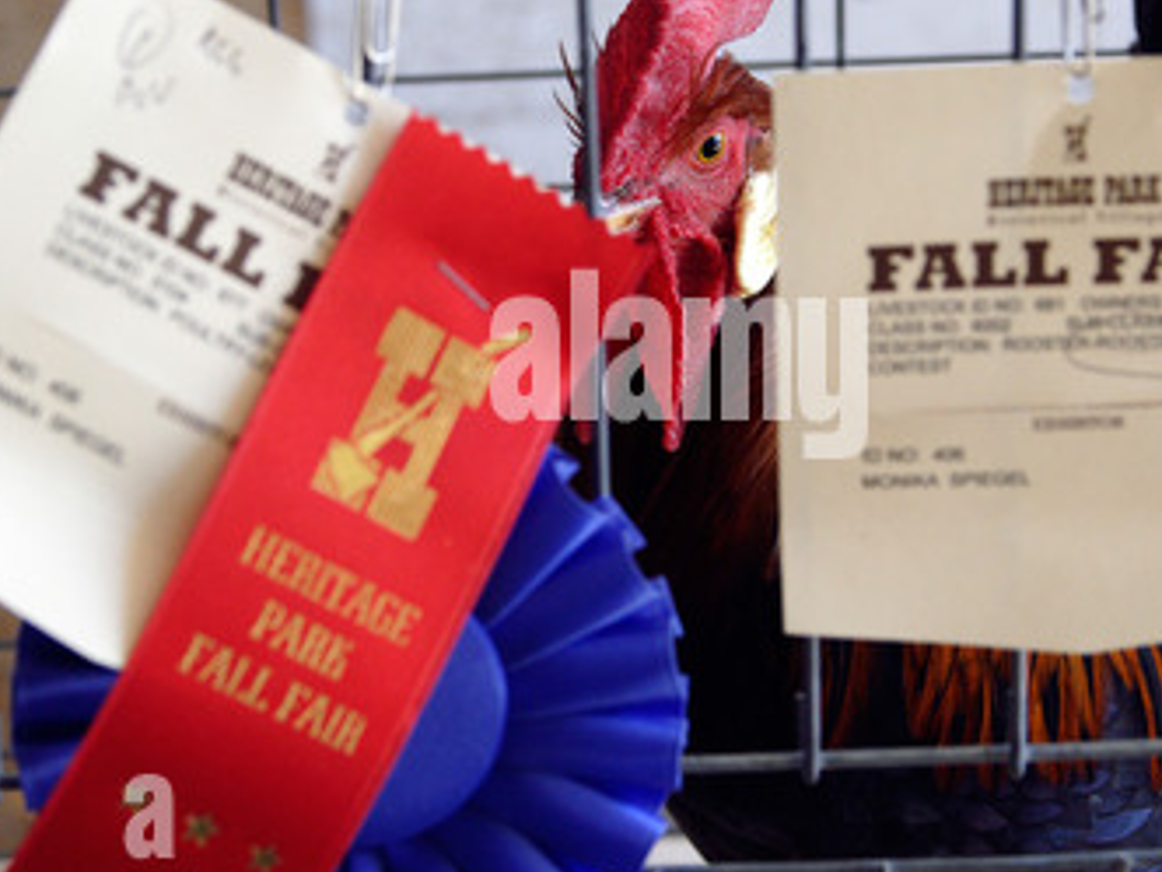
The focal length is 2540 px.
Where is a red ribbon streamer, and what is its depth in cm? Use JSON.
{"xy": [334, 551], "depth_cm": 44.2}
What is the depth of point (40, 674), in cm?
44.8
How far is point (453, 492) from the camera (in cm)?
44.5
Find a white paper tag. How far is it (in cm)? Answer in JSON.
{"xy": [1093, 348], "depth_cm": 45.5}
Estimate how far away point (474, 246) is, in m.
0.447
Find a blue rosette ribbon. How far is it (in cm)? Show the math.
Pixel: (491, 723)
Edges: (22, 779), (687, 695)
Apparent span = √((687 - 22)² + (779 - 695)²) = 670 px
Physical span ≈ 12.1 cm
Depth = focal length · physical span / apparent span = 2540 · 12.1 / 670 = 45.9 cm
